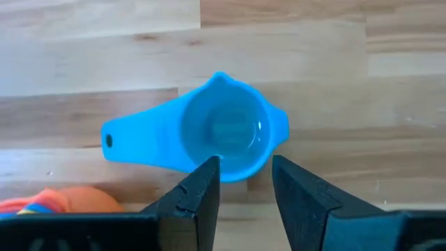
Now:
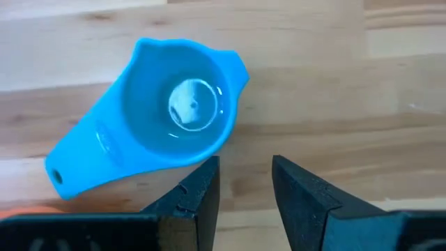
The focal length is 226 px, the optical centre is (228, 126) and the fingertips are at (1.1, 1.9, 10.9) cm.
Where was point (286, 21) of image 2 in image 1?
[298, 44]
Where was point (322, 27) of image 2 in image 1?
[329, 50]
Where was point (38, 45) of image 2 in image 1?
[97, 58]
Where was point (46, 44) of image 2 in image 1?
[103, 57]
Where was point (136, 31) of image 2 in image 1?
[175, 50]
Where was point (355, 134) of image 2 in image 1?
[357, 142]
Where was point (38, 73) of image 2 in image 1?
[95, 80]
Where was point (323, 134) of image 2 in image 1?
[328, 140]
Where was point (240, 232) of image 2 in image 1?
[253, 223]
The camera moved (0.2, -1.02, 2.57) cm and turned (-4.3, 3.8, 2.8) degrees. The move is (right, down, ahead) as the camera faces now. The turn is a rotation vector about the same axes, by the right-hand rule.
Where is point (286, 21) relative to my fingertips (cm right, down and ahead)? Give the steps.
Same point in image 1: (298, 44)
Lens distortion: small
Without the rotation = (298, 44) rotated by (4.3, -3.8, -2.8) degrees = (279, 23)
Shift in x = 279 - 286 = -7 px, too small to triangulate
Estimated depth ≈ 13.6 cm
Right of the camera = (x - centre x) × depth / focal length = (286 - 228) × 13.6 / 226 = 3.5 cm
Down from the camera = (y - centre y) × depth / focal length = (21 - 126) × 13.6 / 226 = -6.3 cm
Offset = (right, down, depth) - fingertips = (3.5, -6.3, 13.6) - (1.1, 1.9, 10.9) = (2.4, -8.2, 2.7) cm
Between the fingers? no
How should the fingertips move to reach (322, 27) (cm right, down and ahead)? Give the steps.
Same point in image 1: (329, 50)
Lens distortion: small
Without the rotation = (329, 50) rotated by (4.3, -3.8, -2.8) degrees = (310, 28)
Shift in x = 310 - 322 = -12 px
Pixels from centre = 310 - 228 = 82 px
Depth = (focal length × move right - pixels from centre × move ahead) / shift = (226 × 0.2 - 82 × 2.57) / (-12) = (45.2 - 210.74) / (-12) = -165.54 / (-12) = 13.8 cm
Right of the camera = (x - centre x) × depth / focal length = (322 - 228) × 13.8 / 226 = 5.7 cm
Down from the camera = (y - centre y) × depth / focal length = (27 - 126) × 13.8 / 226 = -6.0 cm
Offset = (right, down, depth) - fingertips = (5.7, -6.0, 13.8) - (1.1, 1.9, 10.9) = (4.6, -7.9, 2.9) cm
Between the fingers? no
